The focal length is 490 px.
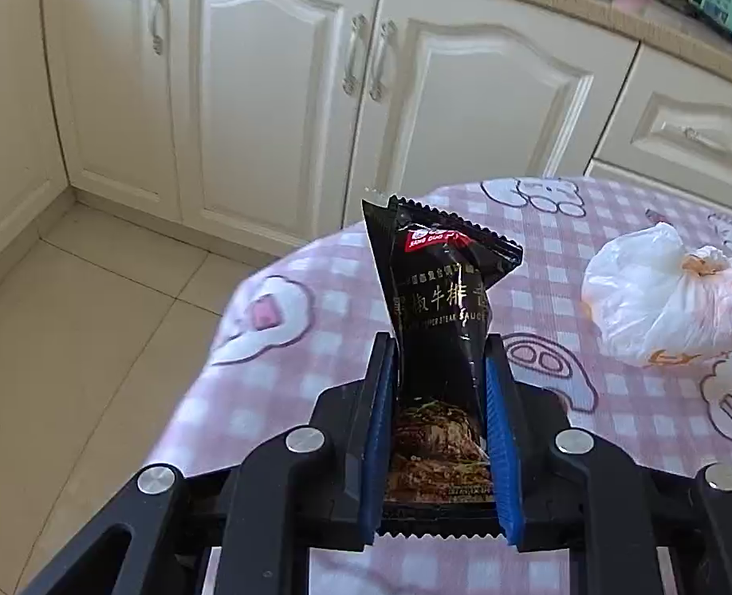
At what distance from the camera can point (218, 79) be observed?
83.7cm

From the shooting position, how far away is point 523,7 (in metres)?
0.601

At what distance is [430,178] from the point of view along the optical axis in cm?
86.8

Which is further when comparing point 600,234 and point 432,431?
point 600,234

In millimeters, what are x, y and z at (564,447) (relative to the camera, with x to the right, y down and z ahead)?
(31, 26, 74)

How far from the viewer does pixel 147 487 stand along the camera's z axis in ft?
0.227

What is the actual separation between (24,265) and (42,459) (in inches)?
21.56

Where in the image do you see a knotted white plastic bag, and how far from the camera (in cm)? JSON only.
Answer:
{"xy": [679, 300], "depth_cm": 17.7}

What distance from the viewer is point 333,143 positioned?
0.871 metres

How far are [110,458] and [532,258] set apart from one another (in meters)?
0.885

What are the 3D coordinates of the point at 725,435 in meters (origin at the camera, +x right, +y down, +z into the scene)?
(0.185, 0.082, 0.204)

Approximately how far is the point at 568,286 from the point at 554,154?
57.7 centimetres

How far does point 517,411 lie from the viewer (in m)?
0.087

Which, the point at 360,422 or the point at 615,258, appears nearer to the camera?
the point at 360,422

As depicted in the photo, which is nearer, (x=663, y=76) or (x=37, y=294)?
(x=663, y=76)

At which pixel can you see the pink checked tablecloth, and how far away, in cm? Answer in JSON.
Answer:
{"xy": [635, 218], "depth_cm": 32.3}

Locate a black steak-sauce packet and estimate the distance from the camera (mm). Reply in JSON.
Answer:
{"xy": [440, 300], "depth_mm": 122}

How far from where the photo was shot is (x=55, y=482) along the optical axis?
2.520ft

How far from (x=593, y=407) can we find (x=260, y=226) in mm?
957

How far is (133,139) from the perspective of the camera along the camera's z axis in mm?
1005
